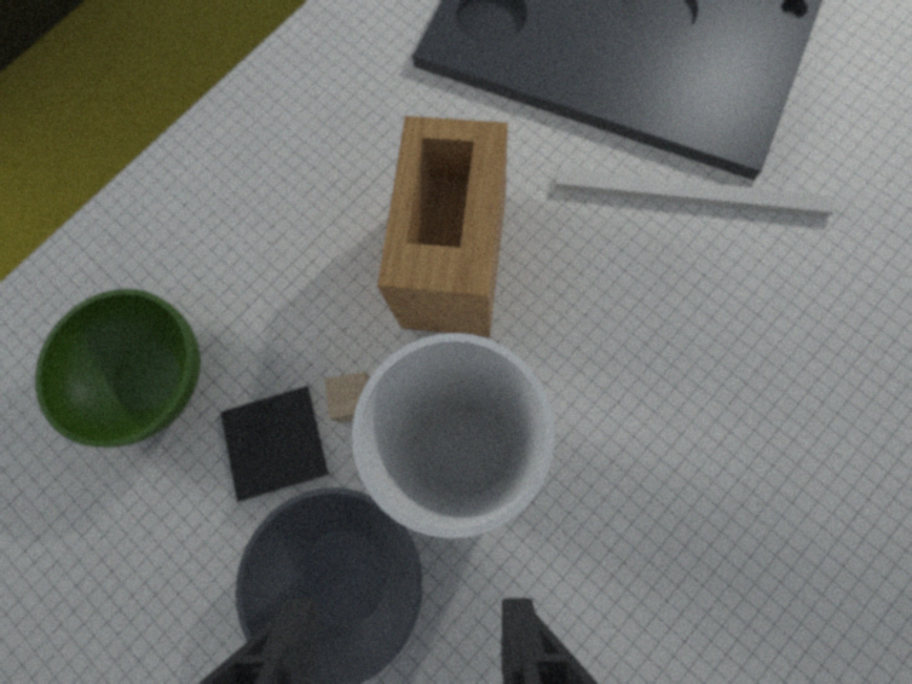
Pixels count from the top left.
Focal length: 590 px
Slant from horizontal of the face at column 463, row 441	0 degrees
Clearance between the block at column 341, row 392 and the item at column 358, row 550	0.034 metres
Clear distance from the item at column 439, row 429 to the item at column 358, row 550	0.016 metres
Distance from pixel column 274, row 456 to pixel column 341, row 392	0.052 metres
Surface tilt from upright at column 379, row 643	37 degrees
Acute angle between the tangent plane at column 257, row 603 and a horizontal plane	57 degrees
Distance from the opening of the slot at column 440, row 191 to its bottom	0.036 metres
